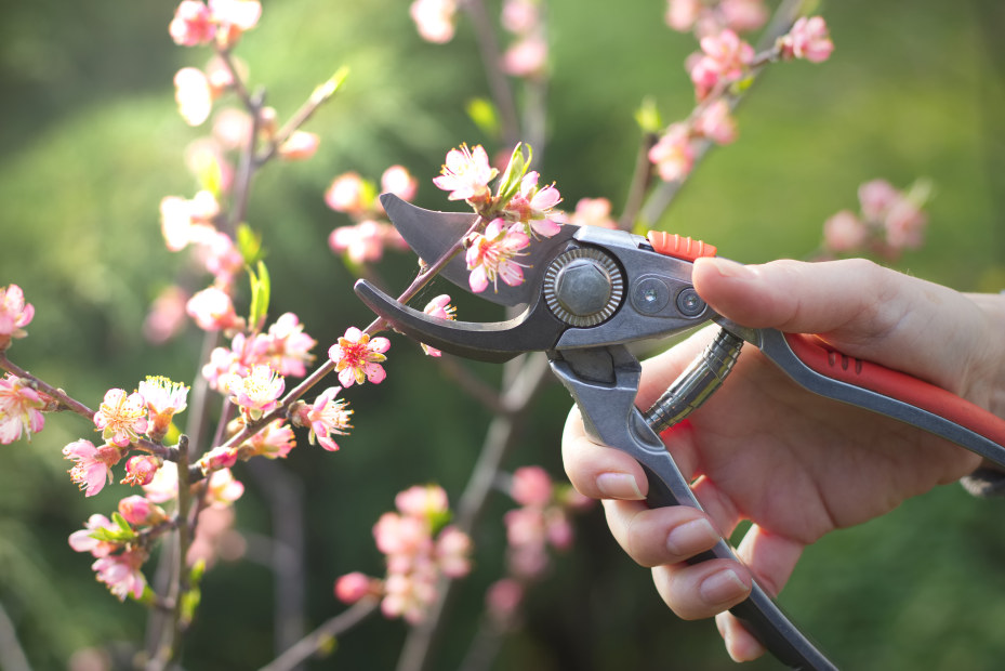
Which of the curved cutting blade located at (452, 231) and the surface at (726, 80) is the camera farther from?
the surface at (726, 80)
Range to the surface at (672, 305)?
27.9 centimetres
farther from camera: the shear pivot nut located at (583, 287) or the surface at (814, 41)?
the surface at (814, 41)
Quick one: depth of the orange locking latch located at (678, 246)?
27.8 centimetres
